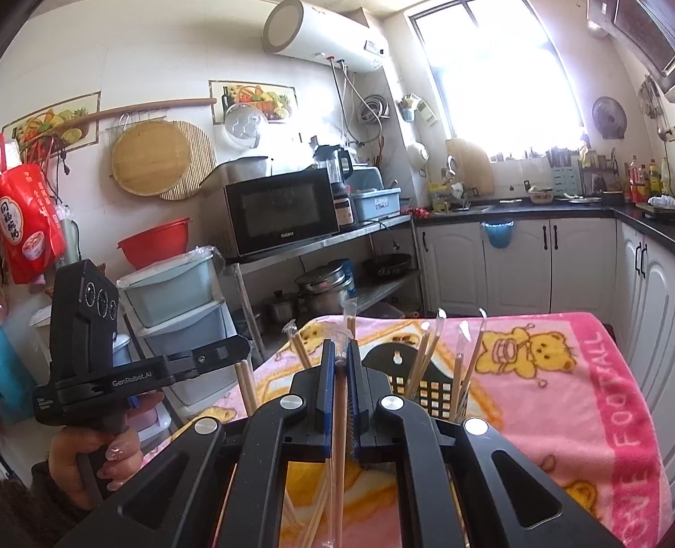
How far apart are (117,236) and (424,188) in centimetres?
199.6

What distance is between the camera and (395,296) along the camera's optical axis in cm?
180.2

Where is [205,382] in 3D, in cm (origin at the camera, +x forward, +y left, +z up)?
(82.0, 46.2, -37.5)

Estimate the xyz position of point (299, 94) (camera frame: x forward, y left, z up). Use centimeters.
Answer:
(147.7, 24.9, 116.2)

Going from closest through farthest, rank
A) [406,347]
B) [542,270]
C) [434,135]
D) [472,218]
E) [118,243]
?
[406,347] → [118,243] → [542,270] → [472,218] → [434,135]

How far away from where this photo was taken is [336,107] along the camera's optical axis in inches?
66.80

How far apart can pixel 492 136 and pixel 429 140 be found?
20.10 inches

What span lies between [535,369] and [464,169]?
1782 millimetres

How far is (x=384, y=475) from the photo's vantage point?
273 mm

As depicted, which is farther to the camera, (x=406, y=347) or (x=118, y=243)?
(x=118, y=243)

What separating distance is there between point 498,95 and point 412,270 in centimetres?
156.1

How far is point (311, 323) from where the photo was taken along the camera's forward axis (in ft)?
2.631

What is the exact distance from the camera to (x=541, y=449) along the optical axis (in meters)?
0.211

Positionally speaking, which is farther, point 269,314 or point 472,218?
point 472,218

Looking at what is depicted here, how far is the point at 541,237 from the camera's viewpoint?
1129 mm

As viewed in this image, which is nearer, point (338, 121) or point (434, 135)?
point (338, 121)

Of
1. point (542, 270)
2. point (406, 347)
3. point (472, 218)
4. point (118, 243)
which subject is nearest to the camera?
point (406, 347)

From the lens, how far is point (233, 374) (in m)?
0.893

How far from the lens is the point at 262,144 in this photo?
1.325 metres

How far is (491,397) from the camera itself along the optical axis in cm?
35.1

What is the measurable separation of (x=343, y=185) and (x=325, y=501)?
4.073 feet

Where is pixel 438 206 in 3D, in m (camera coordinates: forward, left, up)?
(1.891, -0.746, 0.509)

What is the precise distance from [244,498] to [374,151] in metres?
2.077
